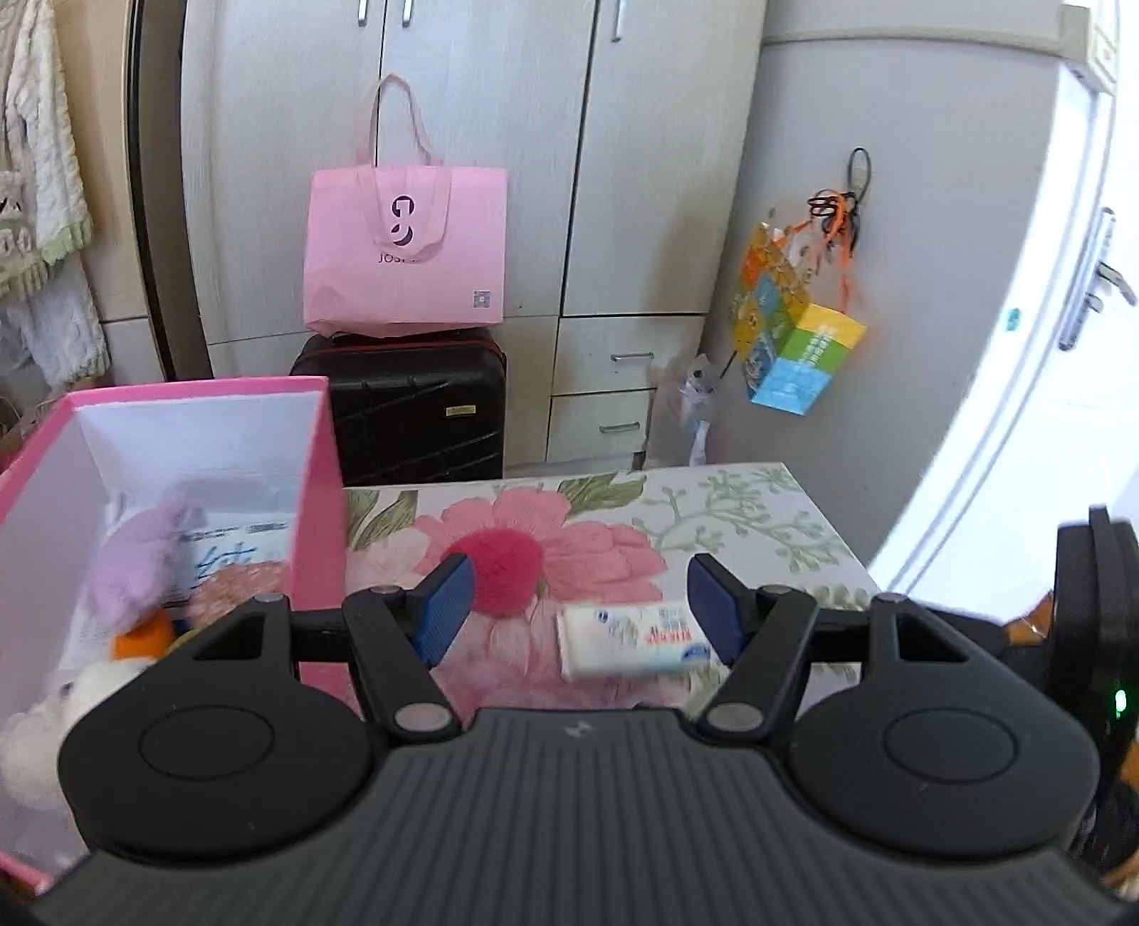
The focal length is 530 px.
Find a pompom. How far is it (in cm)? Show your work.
Position in the image: (507, 558)
Edge pixels: (481, 529), (524, 608)
Size in pixels = √((524 − 481)² + (608 − 529)²) = 90 px
Actual size ≈ 5.3 cm
Depth = focal length × actual size / size in pixels = 530 × 5.3 / 90 = 31.2 cm
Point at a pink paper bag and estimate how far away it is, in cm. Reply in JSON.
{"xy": [405, 248], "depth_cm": 74.4}
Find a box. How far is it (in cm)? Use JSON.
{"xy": [247, 448], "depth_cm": 29.3}
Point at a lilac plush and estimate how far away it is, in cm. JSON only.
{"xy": [132, 570], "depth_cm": 19.2}
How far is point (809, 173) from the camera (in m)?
0.789
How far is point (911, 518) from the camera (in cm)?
65.3
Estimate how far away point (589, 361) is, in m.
1.127
